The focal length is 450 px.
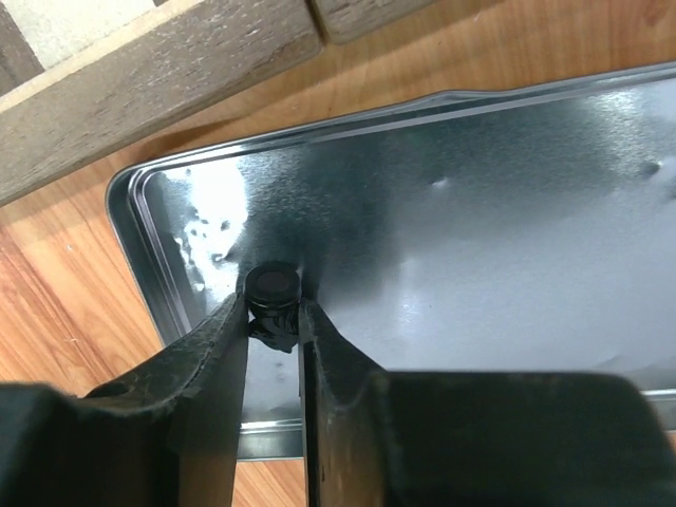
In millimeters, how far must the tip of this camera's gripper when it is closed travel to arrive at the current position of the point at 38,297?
85

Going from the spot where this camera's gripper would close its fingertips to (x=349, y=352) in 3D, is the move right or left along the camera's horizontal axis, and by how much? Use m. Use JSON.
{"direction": "right", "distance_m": 0.024}

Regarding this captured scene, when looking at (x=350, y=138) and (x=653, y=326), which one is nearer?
(x=350, y=138)

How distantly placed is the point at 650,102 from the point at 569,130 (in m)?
0.019

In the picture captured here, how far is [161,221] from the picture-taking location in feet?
0.444

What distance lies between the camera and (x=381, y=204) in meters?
0.134

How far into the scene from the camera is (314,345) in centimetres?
9.9

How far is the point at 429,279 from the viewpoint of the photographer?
0.480ft

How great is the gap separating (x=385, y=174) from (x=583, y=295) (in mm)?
75

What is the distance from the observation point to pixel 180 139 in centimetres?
12.5

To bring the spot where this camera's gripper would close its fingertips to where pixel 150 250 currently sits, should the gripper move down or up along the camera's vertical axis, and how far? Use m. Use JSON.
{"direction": "up", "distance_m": 0.018}

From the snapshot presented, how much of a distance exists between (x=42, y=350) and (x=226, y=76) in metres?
0.135

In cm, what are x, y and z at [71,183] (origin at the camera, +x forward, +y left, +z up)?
(13.1, 8.2, 2.2)

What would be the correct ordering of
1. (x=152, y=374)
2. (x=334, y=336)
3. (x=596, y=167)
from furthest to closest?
(x=596, y=167) > (x=334, y=336) > (x=152, y=374)

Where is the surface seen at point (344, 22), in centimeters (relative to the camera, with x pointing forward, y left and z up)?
(9.0, -0.1, 4.6)

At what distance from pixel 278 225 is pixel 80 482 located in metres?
0.101

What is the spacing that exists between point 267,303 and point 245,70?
2.76 inches

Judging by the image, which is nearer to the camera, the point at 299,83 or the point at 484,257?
the point at 299,83

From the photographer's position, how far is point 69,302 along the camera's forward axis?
152 millimetres

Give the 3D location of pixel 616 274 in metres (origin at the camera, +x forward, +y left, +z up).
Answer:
(0.146, -0.083, -0.006)

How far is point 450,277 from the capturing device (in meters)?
0.146

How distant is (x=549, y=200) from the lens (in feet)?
0.439

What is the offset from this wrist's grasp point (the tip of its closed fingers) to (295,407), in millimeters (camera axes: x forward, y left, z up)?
(25, -5, -42)

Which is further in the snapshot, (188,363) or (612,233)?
(612,233)

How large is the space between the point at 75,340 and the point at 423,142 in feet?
0.462

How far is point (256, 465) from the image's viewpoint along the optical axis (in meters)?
0.191

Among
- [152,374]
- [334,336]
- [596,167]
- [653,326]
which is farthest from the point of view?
[653,326]
